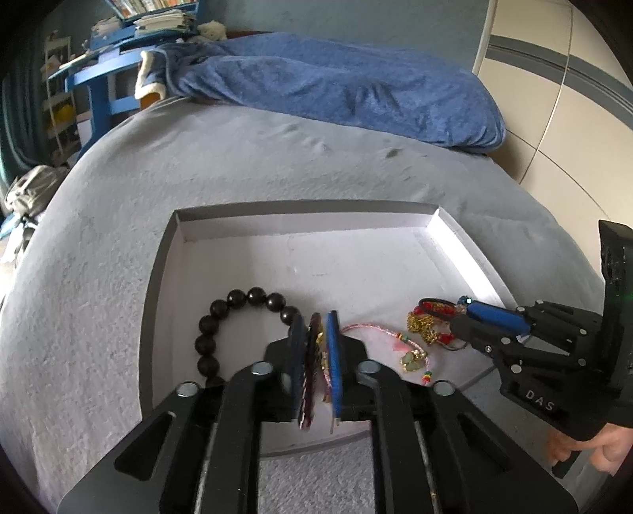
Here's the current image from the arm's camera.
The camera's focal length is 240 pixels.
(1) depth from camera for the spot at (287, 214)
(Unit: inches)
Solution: It's roughly 8.6 inches from the lens.
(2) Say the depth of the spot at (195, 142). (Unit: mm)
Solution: Estimated at 373 millimeters.
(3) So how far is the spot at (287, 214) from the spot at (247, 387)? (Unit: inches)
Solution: Around 6.9 inches, point to point.
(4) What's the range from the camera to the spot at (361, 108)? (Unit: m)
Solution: About 0.670 meters from the camera.
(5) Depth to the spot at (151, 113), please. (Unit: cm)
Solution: Looks like 40.7 centimeters.
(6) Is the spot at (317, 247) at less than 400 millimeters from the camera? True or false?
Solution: true
